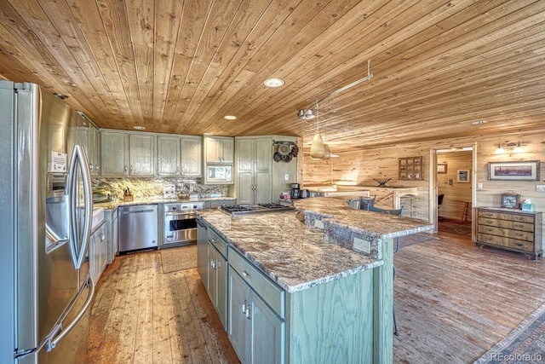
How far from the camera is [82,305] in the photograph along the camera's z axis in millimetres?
1502

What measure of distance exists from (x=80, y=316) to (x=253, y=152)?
13.3ft

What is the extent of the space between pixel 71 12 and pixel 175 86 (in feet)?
3.44

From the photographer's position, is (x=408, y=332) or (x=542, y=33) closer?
(x=542, y=33)

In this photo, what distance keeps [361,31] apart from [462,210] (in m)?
8.10

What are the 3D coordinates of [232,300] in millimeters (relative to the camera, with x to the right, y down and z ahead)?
(-307, 897, 1810)

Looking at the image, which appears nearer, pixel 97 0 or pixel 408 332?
pixel 97 0

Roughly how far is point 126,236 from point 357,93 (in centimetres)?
428

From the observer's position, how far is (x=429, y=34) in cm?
147

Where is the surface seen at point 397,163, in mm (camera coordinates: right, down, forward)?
(3403, -511, 6512)

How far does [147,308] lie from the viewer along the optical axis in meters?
2.54

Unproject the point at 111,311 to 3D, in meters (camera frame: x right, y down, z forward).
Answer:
(-1.66, 1.34, 2.47)

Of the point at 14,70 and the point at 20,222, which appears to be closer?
the point at 20,222

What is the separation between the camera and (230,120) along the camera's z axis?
147 inches

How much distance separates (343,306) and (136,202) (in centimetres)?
420

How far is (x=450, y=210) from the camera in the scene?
773 cm

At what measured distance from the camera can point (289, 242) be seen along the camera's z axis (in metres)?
1.74

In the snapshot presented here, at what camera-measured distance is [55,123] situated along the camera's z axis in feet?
3.98

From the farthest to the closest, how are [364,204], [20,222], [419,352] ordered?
[364,204], [419,352], [20,222]

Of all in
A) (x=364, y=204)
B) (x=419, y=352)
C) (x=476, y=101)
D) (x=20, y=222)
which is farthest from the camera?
(x=364, y=204)

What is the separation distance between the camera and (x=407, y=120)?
12.3 feet

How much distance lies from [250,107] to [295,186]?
2.41 meters

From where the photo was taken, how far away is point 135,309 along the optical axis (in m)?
2.53
